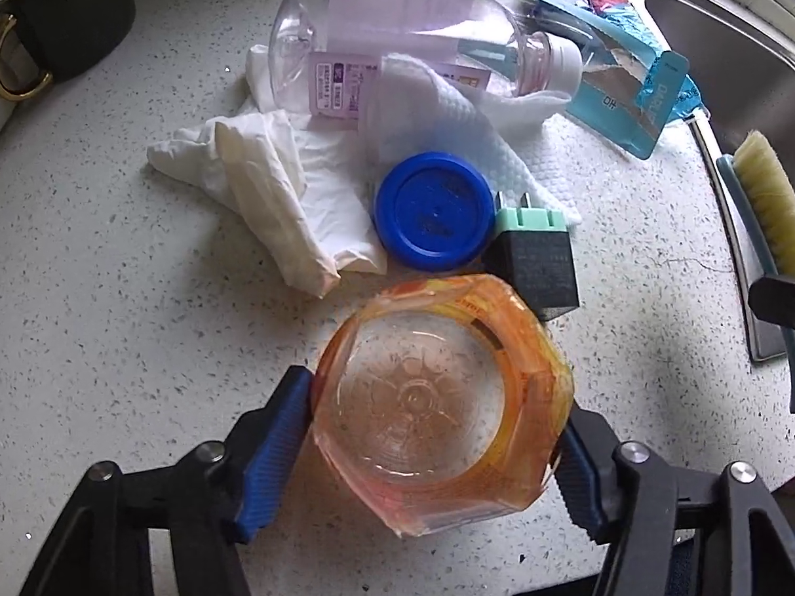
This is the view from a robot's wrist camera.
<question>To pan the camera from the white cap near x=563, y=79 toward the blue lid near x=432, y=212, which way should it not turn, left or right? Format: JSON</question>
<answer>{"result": "right"}</answer>
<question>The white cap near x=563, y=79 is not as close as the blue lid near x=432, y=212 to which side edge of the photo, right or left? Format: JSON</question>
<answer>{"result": "left"}</answer>
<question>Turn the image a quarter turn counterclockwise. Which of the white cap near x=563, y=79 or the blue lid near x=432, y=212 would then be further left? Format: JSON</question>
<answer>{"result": "the white cap"}</answer>
